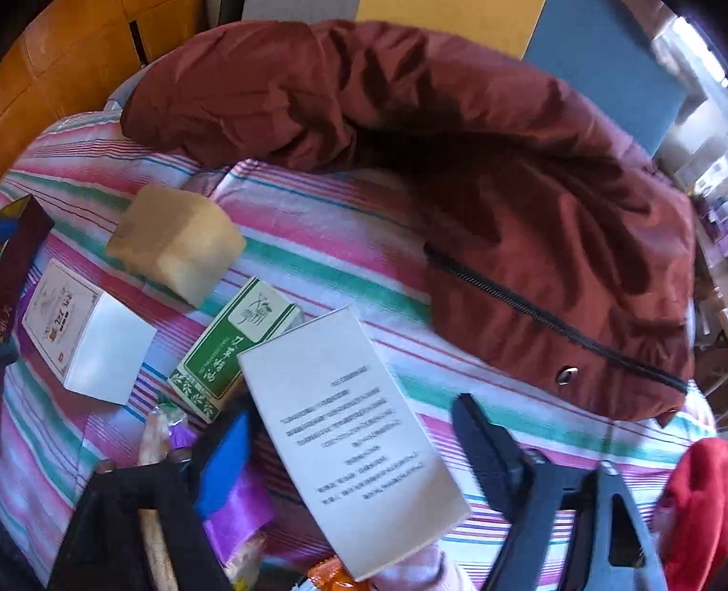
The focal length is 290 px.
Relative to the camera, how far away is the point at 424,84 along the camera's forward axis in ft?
0.417

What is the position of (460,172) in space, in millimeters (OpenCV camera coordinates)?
(58, -74, 157)

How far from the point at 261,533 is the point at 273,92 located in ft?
0.809

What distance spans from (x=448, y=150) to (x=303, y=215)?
0.103m

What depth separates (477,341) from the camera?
0.151 m

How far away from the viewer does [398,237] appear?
0.608ft

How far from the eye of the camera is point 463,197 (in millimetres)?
153

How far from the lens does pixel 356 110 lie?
15.2 cm

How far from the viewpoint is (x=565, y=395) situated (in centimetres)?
14.4

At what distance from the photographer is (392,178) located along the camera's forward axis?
20.6cm

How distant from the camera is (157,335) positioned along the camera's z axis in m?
0.143

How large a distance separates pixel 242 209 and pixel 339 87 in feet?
0.337

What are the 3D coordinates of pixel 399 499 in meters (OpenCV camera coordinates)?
(0.012, 0.067, 0.079)

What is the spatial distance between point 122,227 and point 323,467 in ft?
0.554

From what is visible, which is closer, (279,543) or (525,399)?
(279,543)

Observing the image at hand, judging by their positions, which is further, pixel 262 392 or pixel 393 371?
pixel 393 371

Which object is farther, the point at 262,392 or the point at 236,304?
the point at 236,304

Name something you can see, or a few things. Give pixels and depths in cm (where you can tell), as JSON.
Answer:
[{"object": "dark maroon box", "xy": [8, 279]}, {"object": "dark red jacket", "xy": [453, 165], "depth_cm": 16.2}, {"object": "tall white box", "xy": [354, 440], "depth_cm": 8.8}]
